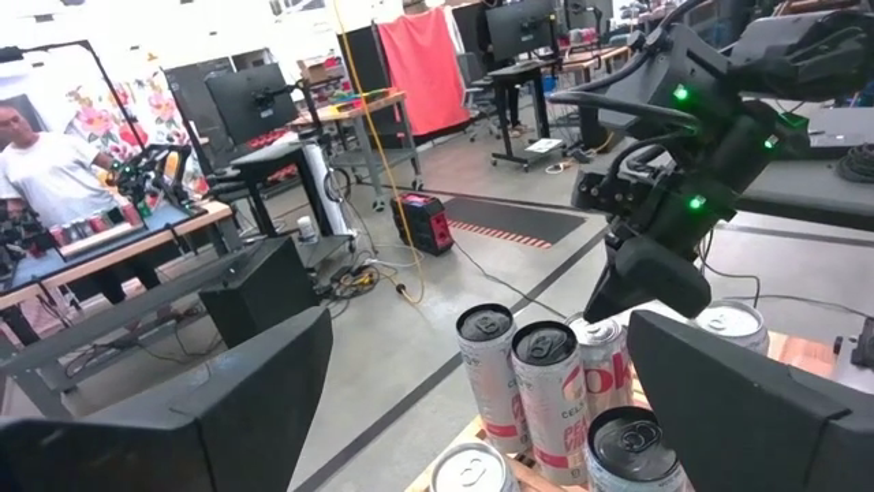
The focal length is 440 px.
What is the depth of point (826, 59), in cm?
27.4
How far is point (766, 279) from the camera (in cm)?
207.9
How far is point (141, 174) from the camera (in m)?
2.586
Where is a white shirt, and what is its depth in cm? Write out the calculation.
Location: (47, 176)
Edge pixels: (37, 142), (66, 222)
Size in the image = √((66 − 37)² + (222 − 142)²) = 85 px
Physical size ≈ 44.2 cm
Depth = focal length × physical size ÷ size in the image = 440 × 44.2 ÷ 85 = 228.8 cm
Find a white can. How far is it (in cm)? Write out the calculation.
Location: (548, 364)
Edge pixels: (525, 409), (584, 399)
Size in the image = √((584 − 525)² + (409 − 399)²) = 60 px
Physical size ≈ 5.0 cm
Depth = focal length × physical size ÷ size in the image = 440 × 5.0 ÷ 60 = 36.7 cm
